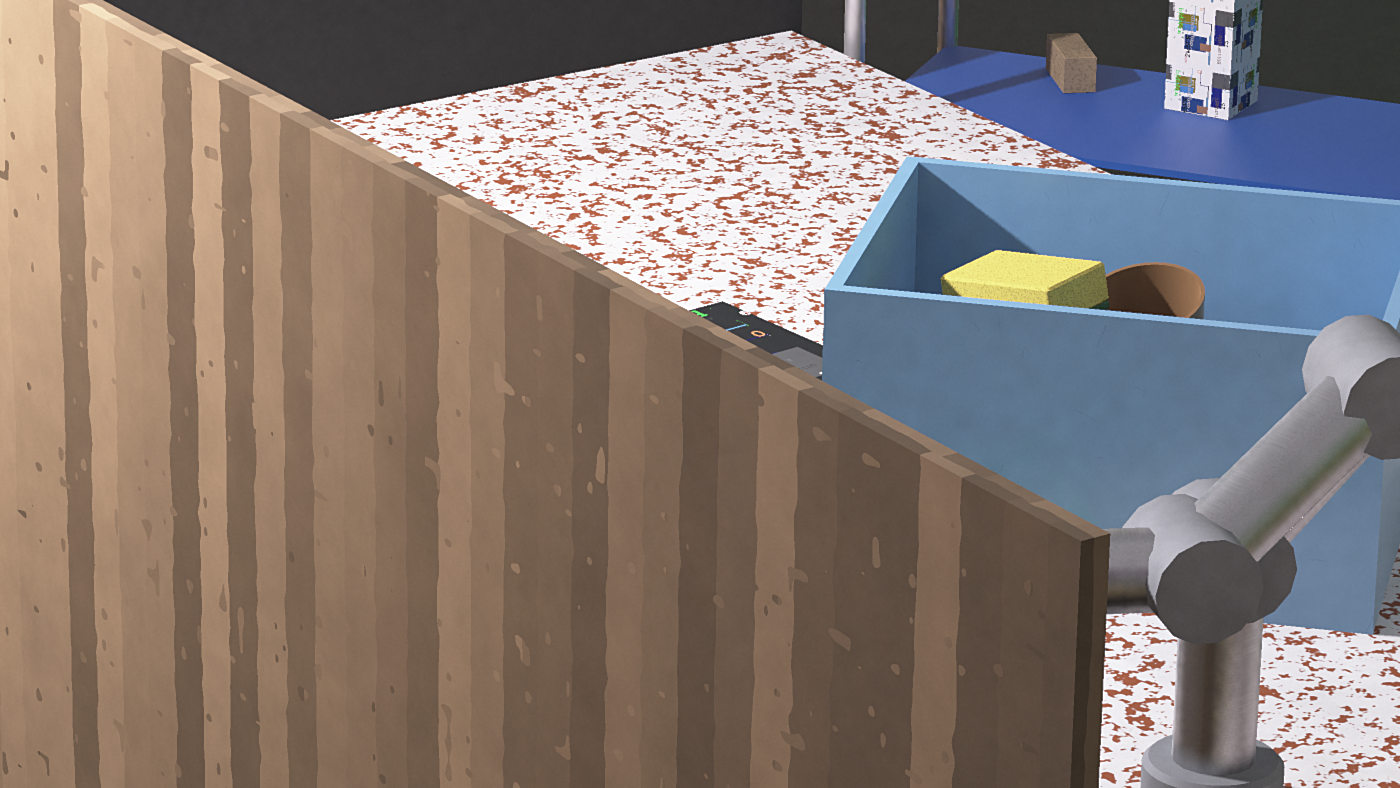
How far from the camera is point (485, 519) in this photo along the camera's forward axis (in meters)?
3.486

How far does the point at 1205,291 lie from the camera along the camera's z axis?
163.23 inches

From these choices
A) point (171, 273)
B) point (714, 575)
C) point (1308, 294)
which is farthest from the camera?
point (1308, 294)

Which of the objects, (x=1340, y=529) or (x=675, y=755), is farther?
(x=1340, y=529)

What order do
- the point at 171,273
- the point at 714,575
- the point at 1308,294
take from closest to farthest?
the point at 714,575
the point at 171,273
the point at 1308,294

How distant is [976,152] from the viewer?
4866mm

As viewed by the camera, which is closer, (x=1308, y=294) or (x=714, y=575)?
(x=714, y=575)

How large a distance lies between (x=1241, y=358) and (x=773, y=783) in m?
0.720

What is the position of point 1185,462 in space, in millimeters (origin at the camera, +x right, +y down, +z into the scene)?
(341, 48, 3886)

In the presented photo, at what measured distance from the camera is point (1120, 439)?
389.1 cm

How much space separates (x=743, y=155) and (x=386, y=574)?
1.306 m

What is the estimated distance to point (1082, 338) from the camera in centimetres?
387.0

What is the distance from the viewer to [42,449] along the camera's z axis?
4.003 metres

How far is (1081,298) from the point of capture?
399.0 cm

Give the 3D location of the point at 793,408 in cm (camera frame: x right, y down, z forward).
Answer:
(5.3, 0.8, 316.6)

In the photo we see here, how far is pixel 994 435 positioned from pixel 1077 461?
0.201 ft

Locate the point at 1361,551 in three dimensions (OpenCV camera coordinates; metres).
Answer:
(0.464, 0.110, 3.879)

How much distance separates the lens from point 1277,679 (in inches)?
150.62

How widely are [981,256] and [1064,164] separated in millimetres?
678

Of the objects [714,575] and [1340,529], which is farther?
[1340,529]

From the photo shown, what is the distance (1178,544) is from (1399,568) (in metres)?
0.607

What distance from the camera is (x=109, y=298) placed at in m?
3.866

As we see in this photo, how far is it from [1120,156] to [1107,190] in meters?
0.986
